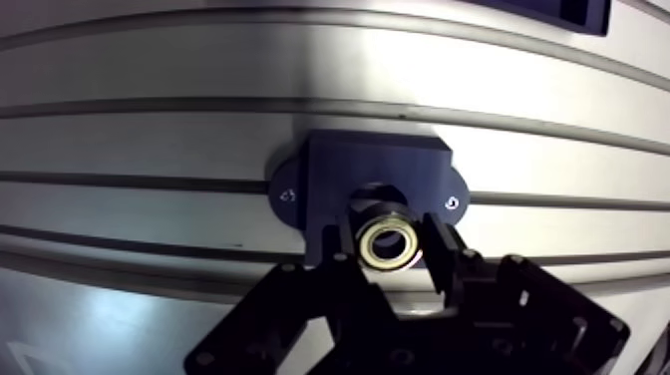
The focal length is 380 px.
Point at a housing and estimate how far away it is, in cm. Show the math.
Pixel: (379, 165)
Endpoints: (272, 209), (451, 157)
Size in pixels = sqrt((451 - 272)^2 + (209 - 157)^2) = 186 px
Physical size ≈ 10.4 cm
Depth = focal length * physical size / size in pixels = 380 * 10.4 / 186 = 21.2 cm
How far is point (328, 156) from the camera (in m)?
0.192
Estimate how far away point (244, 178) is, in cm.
22.2
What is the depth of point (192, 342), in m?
0.267
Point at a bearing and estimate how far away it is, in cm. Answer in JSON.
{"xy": [374, 244], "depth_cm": 18.0}
